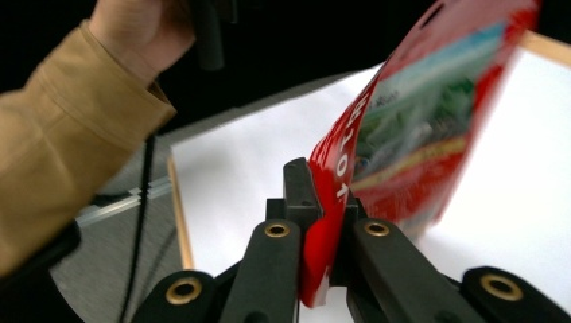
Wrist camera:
Would you say point x=166, y=195 is behind point x=41, y=230, depth-wise, from the camera's view? (Y/N)
Y

Which would the camera see as farther away: point x=108, y=249 or point x=222, y=248?
point x=108, y=249

depth of point x=74, y=264 relative to point x=62, y=210, how much more
80.5 cm

Distance between point x=166, y=195 and point x=41, y=230 please
98.1 cm

distance point x=222, y=248 and point x=74, y=264
113.1 cm

Is point x=282, y=244 at less than 3 cm from the camera? (Y/N)
N

So how far is point x=282, y=244 from point x=108, y=249?
127.8 cm

